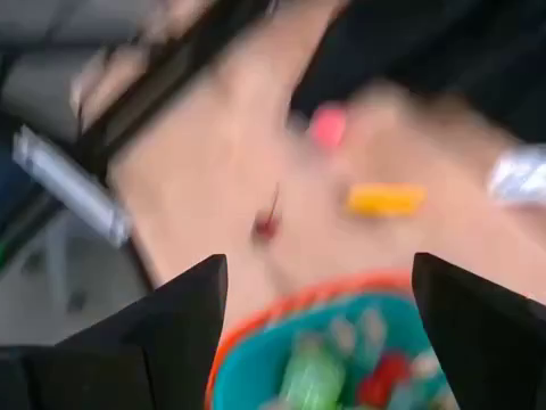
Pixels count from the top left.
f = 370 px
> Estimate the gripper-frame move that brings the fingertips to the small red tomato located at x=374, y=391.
Shift 0.055 meters to the right, 0.176 meters down and 0.118 meters forward.
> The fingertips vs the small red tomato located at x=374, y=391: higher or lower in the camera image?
In the camera image, the fingertips appear higher than the small red tomato located at x=374, y=391.
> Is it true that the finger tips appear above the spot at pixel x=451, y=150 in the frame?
Nope.
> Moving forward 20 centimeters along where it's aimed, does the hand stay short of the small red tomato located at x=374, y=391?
Nope
